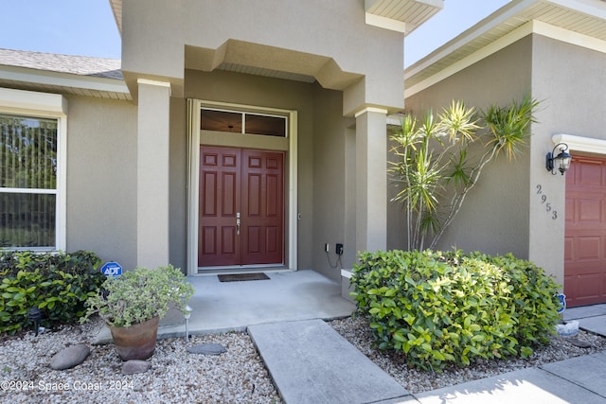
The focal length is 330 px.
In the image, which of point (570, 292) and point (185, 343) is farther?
point (570, 292)

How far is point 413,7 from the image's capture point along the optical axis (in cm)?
399

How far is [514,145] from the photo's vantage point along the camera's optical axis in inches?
160

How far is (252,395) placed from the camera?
246 cm

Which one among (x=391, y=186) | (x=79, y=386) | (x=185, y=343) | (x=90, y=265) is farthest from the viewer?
(x=391, y=186)

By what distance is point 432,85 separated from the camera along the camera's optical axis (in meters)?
5.39

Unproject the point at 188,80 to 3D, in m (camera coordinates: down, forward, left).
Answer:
(-2.16, 5.89, 2.03)

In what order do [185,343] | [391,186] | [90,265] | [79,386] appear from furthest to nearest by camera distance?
[391,186], [90,265], [185,343], [79,386]

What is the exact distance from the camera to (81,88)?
414 centimetres

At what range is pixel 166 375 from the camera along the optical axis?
2688mm

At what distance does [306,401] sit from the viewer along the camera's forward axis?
7.59 feet

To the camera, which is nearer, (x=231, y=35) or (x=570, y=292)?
(x=231, y=35)

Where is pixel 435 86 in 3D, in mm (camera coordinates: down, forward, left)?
(-1866, 5340, -2133)

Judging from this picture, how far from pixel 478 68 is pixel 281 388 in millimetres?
4708

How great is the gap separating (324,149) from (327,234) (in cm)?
158

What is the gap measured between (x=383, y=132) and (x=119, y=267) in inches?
153

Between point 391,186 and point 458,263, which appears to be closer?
point 458,263

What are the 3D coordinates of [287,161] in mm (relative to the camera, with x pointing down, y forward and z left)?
(-813, 6602, 312)

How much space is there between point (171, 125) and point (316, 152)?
2.67 meters

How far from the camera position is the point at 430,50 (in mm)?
5008

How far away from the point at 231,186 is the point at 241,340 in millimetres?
3452

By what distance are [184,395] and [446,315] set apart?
7.04 ft

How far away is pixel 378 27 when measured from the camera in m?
4.21
